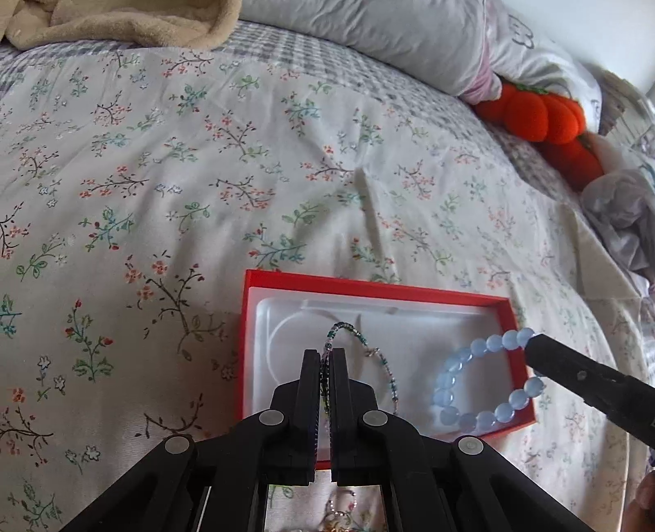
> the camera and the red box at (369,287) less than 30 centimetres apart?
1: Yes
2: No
1
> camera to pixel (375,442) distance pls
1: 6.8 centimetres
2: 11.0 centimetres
1
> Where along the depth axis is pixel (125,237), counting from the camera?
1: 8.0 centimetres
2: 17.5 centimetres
2
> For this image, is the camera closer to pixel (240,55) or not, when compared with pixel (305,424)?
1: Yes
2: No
2
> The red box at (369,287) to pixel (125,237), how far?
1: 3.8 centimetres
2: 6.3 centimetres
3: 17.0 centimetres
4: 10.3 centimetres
3
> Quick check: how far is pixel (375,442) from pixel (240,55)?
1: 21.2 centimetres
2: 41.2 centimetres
2
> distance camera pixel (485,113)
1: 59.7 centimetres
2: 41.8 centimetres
1
